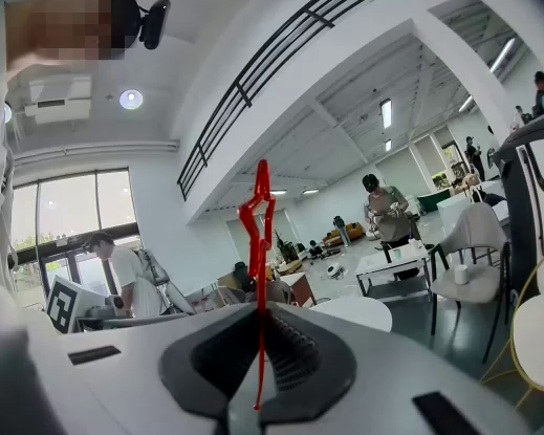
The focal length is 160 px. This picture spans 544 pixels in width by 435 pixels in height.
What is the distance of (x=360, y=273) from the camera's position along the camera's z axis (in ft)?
4.699

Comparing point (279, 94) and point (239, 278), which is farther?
point (239, 278)

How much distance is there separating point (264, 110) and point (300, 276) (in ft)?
7.718

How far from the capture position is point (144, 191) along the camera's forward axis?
3.414 metres

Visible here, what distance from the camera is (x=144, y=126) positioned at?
316.9cm

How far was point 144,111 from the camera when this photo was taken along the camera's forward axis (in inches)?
110.04

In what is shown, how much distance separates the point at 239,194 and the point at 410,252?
3965 millimetres

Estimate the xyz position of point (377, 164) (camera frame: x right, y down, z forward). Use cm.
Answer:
(407.2, -208.7, 534.0)

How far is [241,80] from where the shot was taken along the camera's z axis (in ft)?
6.979

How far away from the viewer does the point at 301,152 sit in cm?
334.0

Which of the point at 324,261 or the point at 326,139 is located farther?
the point at 324,261

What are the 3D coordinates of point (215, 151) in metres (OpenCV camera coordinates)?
(-0.981, -1.167, 2.573)

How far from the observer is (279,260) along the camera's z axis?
5.869 m

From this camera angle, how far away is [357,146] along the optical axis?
4.028 metres

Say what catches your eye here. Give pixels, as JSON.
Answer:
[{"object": "star stick", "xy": [259, 278]}]

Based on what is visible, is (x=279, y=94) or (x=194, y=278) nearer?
(x=279, y=94)

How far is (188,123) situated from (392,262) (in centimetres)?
482.4

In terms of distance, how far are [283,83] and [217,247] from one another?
13.373 ft
